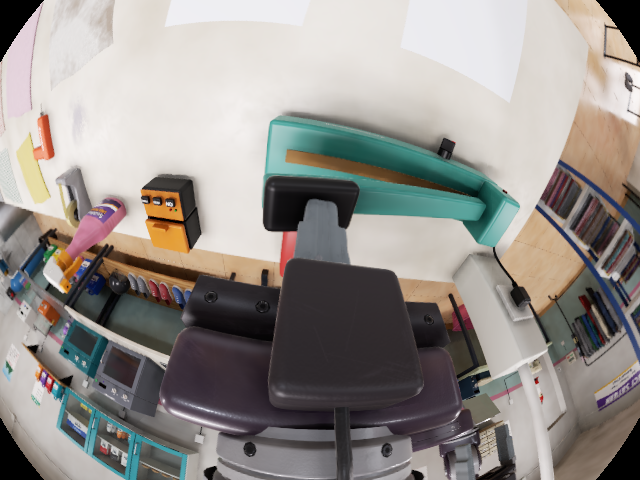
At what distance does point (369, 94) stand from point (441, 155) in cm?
12.4

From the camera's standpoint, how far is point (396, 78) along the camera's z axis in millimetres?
216

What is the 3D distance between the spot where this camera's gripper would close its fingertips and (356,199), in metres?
0.031

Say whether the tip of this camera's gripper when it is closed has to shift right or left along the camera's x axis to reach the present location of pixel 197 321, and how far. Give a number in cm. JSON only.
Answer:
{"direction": "left", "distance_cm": 3.6}

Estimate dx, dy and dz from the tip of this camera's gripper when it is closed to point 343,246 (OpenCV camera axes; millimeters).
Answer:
(13, 20, -44)

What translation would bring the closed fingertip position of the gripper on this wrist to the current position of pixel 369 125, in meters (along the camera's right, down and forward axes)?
(0.066, -0.135, 0.102)

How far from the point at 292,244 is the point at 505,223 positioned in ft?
1.020

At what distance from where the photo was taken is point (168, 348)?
1517 millimetres

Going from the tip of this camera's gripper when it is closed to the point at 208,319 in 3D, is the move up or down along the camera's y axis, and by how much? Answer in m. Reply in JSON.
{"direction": "down", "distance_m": 0.041}

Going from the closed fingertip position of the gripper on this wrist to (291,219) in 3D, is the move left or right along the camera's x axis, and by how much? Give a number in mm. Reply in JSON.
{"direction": "left", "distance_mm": 19}

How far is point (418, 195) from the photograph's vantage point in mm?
193

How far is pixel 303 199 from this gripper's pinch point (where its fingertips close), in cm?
1.8

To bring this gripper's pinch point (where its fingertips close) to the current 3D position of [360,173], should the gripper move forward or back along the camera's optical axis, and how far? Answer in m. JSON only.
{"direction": "forward", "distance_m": 0.094}

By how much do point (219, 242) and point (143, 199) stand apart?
167 mm

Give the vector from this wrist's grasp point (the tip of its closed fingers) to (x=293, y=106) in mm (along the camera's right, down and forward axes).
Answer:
(-33, -154, 87)

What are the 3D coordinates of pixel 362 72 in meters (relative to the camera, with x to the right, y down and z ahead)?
(0.053, -0.207, 0.214)

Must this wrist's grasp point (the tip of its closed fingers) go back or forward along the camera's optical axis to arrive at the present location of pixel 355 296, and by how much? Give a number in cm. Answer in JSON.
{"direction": "back", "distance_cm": 10.8}

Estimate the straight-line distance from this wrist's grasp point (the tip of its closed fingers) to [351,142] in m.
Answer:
0.123

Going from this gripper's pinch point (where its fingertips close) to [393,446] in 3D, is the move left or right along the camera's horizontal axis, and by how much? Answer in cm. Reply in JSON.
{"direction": "right", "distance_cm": 1.9}

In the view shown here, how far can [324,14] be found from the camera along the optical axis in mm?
164
